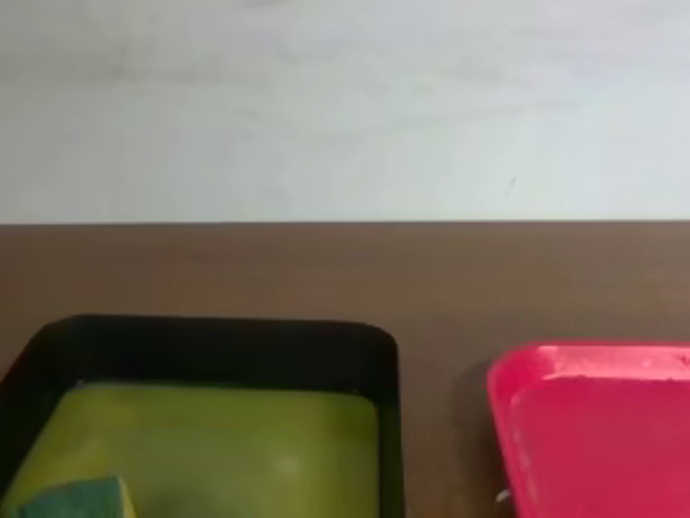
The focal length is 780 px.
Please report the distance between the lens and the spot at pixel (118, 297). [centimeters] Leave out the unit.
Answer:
51.2
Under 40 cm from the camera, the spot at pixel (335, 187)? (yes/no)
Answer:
No
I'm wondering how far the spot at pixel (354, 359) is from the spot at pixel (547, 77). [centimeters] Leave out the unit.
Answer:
29.0
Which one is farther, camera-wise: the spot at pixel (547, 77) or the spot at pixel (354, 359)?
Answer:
spot at pixel (547, 77)
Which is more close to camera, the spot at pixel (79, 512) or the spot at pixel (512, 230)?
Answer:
spot at pixel (79, 512)
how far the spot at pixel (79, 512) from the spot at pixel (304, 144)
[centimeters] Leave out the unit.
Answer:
36.7
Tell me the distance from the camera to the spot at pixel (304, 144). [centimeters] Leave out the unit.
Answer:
59.9
